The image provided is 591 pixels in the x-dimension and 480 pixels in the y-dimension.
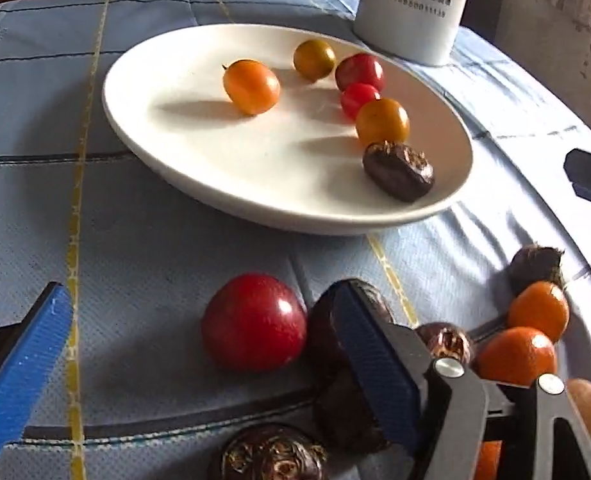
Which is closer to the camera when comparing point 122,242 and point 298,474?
point 298,474

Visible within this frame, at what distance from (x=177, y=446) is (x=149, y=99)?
0.697 ft

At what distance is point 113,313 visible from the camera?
0.16 meters

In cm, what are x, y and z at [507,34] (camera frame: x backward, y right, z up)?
(-131.8, 94.4, 78.3)

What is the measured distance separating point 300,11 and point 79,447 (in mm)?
550

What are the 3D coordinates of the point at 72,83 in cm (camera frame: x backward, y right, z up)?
(-26.3, -17.7, 12.5)

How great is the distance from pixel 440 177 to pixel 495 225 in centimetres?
6.3

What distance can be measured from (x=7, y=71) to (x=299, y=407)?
0.35 metres

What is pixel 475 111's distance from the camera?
0.39 m

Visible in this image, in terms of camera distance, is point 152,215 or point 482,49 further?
point 482,49

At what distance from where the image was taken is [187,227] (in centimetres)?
19.8

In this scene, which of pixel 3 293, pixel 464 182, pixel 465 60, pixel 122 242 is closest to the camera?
pixel 3 293

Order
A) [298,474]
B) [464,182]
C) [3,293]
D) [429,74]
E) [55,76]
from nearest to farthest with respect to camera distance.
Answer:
[298,474], [3,293], [464,182], [55,76], [429,74]

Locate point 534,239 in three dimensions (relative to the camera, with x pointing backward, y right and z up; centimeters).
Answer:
(-26.1, 18.5, -0.6)

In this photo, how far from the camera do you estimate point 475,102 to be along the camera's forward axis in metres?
0.41

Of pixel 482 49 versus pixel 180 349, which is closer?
pixel 180 349

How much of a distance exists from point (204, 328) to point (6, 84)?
0.913 feet

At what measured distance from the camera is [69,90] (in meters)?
0.26

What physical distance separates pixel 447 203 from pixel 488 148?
0.18 m

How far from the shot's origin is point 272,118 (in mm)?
271

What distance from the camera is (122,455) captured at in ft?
0.39

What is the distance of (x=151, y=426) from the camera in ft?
0.43

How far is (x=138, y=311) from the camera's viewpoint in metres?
0.16
